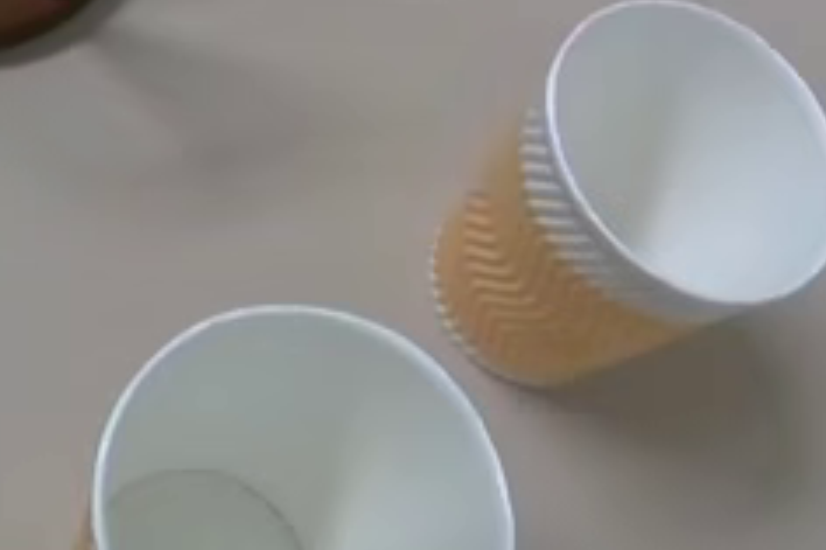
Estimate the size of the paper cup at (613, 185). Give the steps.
Physical size ≈ 10.0 cm
Edge pixels: (437, 255), (818, 104)
Size in pixels = √((818 − 437)² + (255 − 104)²) = 410 px
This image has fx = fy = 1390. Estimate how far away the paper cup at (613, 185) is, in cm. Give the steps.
Distance from the camera = focal length × physical size / size in pixels = 1390 × 10.0 / 410 = 33.9 cm
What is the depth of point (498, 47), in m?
0.40
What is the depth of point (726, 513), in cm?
35.4
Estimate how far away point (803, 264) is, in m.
0.32
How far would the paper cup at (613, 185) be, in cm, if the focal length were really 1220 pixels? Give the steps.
Distance from the camera = focal length × physical size / size in pixels = 1220 × 10.0 / 410 = 29.8 cm
